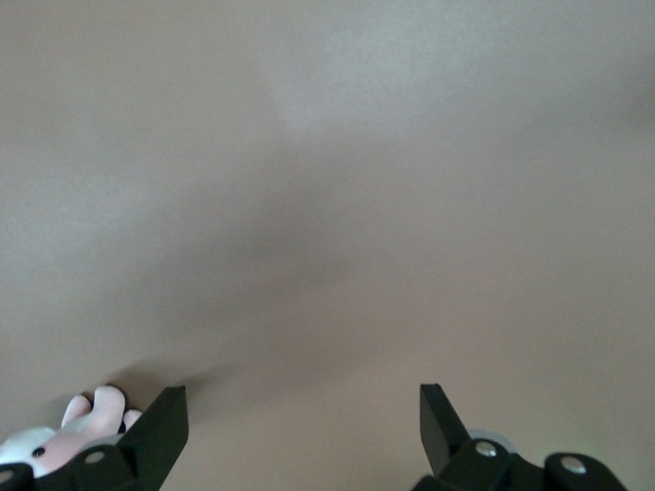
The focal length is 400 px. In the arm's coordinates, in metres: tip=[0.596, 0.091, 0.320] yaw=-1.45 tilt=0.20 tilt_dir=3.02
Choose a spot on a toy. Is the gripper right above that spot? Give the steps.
Toy: pixel (46, 449)
Going straight down, the gripper lands at: (330, 214)
Error right in the image: about -0.318 m
Error up in the image: about -0.241 m
Image right, in the arm's axes = (cos(yaw), sin(yaw)) = (cos(-1.45), sin(-1.45)) = (0.121, -0.993)
Image up, in the arm's axes = (-sin(yaw), cos(yaw)) = (0.993, 0.121)
Move = error right * image right + error up * image up = -0.318 * (0.121, -0.993) + (-0.241) * (0.993, 0.121) = (-0.278, 0.287) m
New position = tip + move = (0.596, 0.091) + (-0.278, 0.287) = (0.318, 0.378) m
Length of the move = sqrt((-0.278)^2 + 0.287^2) = 0.400 m
Lined up (within 0.02 m)? 0.400 >= 0.02, so no
